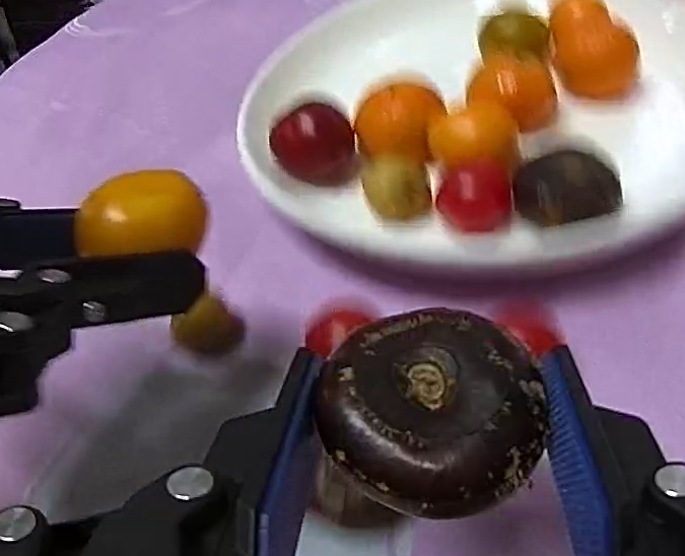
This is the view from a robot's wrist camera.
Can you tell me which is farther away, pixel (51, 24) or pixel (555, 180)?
pixel (51, 24)

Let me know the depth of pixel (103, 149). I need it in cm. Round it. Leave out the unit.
38

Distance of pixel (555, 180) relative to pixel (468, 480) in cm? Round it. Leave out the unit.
15

